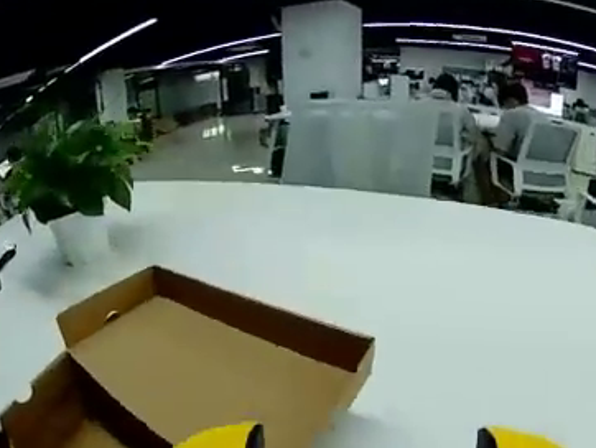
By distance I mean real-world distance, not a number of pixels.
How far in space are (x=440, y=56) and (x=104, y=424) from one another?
5.813 meters

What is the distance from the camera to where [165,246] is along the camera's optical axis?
747mm

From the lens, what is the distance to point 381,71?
16.872 feet

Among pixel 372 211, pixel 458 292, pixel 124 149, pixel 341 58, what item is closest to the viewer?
pixel 458 292

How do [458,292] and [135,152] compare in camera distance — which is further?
[135,152]

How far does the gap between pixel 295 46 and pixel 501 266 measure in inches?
208.06

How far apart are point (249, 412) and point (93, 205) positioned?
60.4 cm

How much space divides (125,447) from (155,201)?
89.1cm

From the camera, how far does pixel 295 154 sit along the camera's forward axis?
3.574ft

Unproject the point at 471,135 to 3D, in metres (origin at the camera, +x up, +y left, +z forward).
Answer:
(0.740, -1.332, 2.441)

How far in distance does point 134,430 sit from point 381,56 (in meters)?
5.833

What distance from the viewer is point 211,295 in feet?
1.216

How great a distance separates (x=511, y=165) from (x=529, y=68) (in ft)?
3.881

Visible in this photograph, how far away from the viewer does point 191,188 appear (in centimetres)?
114.5

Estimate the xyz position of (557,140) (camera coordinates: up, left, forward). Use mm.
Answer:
(645, -1712, 1837)

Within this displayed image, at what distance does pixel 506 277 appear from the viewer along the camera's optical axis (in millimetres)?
509

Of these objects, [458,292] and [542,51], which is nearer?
[458,292]

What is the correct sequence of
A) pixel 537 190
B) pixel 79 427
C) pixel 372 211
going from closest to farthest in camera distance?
1. pixel 79 427
2. pixel 372 211
3. pixel 537 190

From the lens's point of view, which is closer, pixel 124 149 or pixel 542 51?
pixel 124 149

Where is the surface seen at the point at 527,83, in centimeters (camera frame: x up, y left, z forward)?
(133.4, -191.9, 238.4)

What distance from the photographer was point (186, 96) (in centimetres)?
574.2

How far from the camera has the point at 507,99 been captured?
211.3cm

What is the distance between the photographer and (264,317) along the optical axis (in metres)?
0.333
